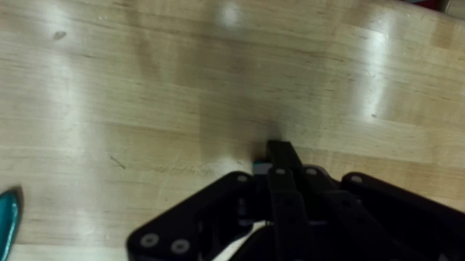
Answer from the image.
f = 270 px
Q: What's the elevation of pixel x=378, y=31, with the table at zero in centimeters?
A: roughly 0.0 centimetres
